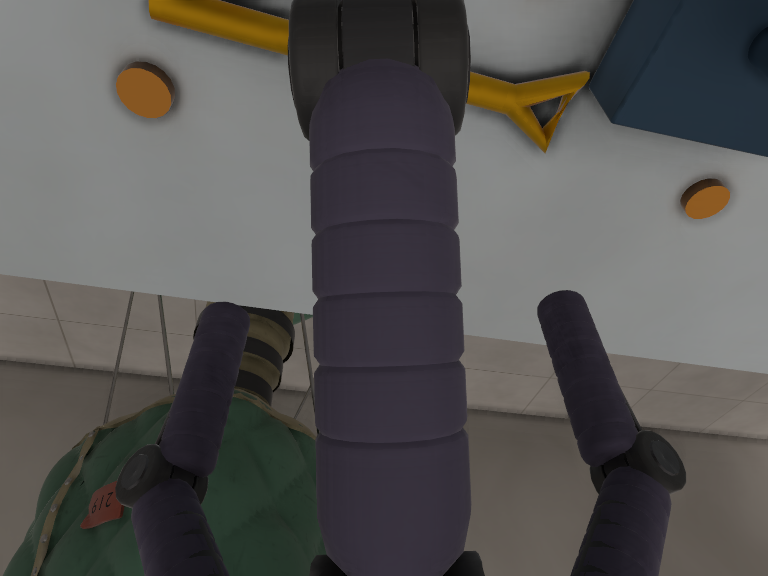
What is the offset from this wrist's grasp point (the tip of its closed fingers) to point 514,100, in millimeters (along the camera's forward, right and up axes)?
(136, 66, 84)

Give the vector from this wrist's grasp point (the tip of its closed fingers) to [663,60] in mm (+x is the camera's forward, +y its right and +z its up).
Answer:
(98, 123, 88)

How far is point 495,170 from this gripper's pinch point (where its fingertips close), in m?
0.21

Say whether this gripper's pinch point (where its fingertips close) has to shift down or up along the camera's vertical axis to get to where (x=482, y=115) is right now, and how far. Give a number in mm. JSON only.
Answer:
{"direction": "up", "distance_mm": 84}

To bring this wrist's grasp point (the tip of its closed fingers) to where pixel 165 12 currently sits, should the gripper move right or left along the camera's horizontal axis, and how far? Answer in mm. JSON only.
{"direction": "left", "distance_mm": 101}

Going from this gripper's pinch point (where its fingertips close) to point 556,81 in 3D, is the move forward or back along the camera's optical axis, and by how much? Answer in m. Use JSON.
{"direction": "forward", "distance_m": 0.134}

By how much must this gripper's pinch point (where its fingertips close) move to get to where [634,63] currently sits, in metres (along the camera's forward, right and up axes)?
(0.107, 0.115, 0.091)

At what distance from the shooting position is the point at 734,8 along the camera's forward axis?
0.21 meters

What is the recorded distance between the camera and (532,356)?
172.4cm

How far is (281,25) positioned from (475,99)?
10.2 cm

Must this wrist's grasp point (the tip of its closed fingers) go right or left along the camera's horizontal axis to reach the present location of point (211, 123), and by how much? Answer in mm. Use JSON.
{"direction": "left", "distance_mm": 99}

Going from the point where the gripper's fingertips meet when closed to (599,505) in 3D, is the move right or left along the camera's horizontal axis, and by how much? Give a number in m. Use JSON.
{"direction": "right", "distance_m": 0.044}

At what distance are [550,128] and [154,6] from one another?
0.21 metres

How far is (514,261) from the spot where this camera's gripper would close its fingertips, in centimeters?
25.9

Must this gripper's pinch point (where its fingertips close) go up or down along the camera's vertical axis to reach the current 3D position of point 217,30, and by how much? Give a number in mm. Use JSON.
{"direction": "up", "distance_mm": 107}

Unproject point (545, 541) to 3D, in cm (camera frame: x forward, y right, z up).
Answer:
(167.5, 52.4, -82.3)

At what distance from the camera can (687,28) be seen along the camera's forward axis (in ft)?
0.72

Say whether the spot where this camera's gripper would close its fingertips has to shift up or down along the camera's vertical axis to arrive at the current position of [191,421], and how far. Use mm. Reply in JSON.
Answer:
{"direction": "down", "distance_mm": 45}

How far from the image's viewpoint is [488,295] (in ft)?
1.31
